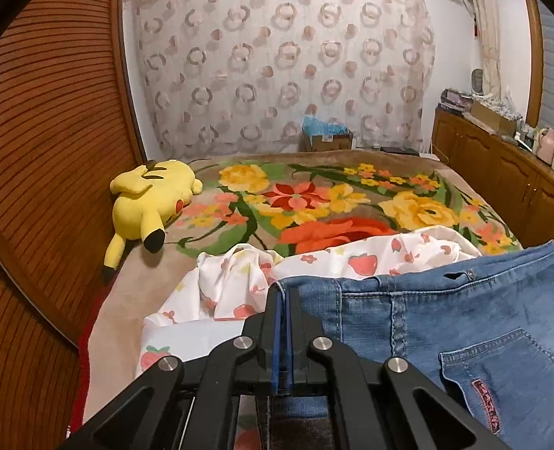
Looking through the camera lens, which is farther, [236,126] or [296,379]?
[236,126]

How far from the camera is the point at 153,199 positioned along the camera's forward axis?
65.6 centimetres

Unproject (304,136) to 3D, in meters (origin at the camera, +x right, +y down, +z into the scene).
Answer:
(0.210, -0.685, 1.773)

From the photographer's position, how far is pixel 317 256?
0.529 meters

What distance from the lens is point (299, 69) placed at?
151.9 cm

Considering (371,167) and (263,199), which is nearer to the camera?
(263,199)

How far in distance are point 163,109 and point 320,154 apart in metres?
1.342

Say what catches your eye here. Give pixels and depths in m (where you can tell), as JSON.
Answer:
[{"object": "white strawberry-print sheet", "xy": [251, 279], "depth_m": 0.444}, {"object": "slatted wooden wall", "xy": [47, 150]}, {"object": "back pocket", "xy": [513, 373]}, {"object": "yellow plush toy", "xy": [149, 201], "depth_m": 0.642}]

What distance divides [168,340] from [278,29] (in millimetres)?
1890

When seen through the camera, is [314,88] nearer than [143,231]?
No

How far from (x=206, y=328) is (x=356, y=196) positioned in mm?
793

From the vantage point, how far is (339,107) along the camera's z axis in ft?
5.555

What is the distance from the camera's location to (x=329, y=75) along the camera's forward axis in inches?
60.70

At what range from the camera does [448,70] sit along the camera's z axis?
4.528ft

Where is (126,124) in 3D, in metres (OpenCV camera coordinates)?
(-0.595, -0.405, 0.765)

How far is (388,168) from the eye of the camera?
1.067 m

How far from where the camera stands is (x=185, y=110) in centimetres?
165.9

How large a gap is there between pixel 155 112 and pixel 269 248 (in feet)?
5.578
